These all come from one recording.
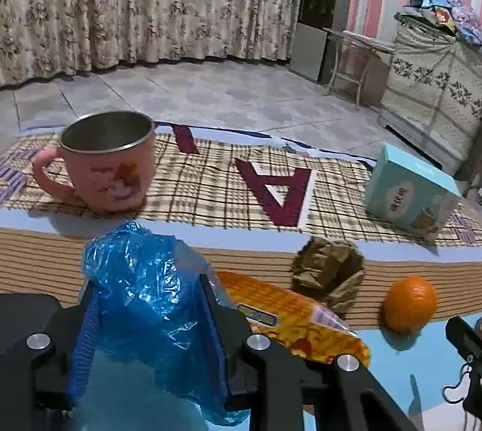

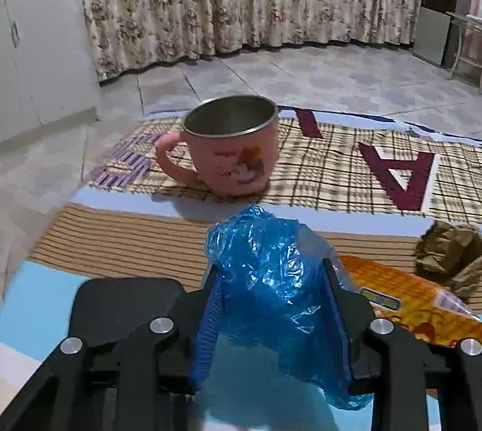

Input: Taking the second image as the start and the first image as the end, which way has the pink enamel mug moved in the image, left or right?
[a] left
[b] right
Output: a
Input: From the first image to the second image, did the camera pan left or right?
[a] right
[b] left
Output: b
